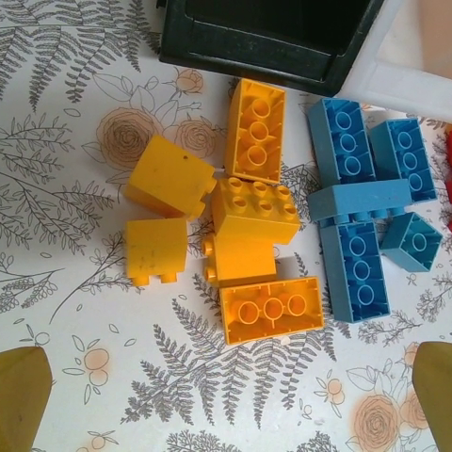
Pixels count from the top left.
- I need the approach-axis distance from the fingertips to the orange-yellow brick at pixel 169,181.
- 11.7cm
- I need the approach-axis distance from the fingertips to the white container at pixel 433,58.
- 27.8cm
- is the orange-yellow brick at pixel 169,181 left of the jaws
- Yes
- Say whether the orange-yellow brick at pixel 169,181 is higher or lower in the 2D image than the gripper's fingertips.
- Higher
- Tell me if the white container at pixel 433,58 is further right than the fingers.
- Yes
